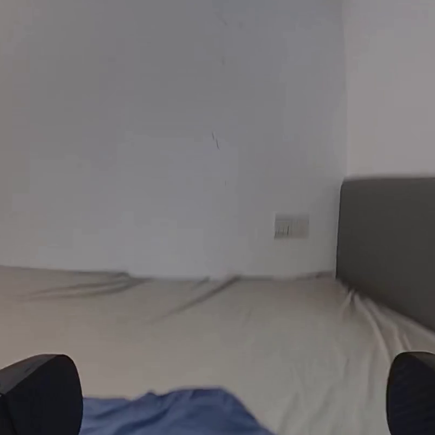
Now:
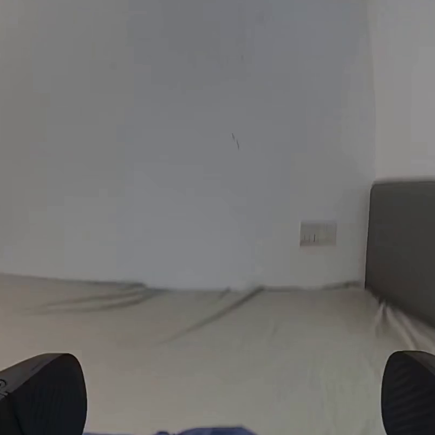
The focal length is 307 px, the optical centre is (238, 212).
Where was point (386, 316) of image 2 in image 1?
[354, 301]
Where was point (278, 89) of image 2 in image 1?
[255, 92]
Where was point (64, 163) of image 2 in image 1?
[53, 158]
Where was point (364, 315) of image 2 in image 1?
[333, 301]
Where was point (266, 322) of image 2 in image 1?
[242, 306]
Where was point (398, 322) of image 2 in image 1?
[365, 307]
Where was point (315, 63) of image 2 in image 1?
[291, 68]
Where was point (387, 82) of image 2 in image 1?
[358, 87]
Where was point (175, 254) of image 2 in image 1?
[157, 246]
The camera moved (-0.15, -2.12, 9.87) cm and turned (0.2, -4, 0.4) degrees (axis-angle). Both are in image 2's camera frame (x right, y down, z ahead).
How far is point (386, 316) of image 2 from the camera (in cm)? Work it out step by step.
Match in image 1: (354, 301)
Lens distortion: too large to triangulate
Depth ≈ 101.8 cm
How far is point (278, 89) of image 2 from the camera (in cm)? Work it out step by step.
Match in image 1: (255, 92)
Lens distortion: too large to triangulate
Depth ≈ 131.6 cm
